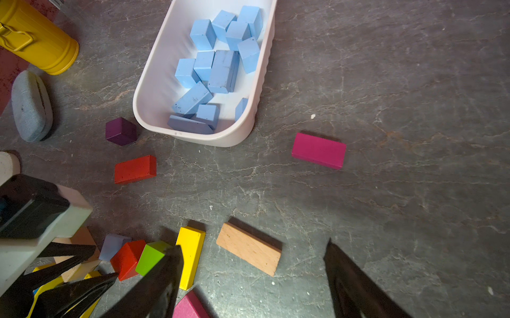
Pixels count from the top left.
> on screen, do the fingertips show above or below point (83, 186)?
Below.
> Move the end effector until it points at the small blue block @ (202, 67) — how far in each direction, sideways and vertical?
76 mm left / 78 mm up.
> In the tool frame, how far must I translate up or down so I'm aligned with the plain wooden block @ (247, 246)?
92 mm down.
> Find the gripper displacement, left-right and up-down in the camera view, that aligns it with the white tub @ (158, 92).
141 mm left / 49 mm up.
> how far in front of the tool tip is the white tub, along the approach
213 mm.
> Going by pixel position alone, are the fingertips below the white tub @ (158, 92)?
Yes.
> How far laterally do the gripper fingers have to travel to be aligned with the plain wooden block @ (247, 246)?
6 mm left.
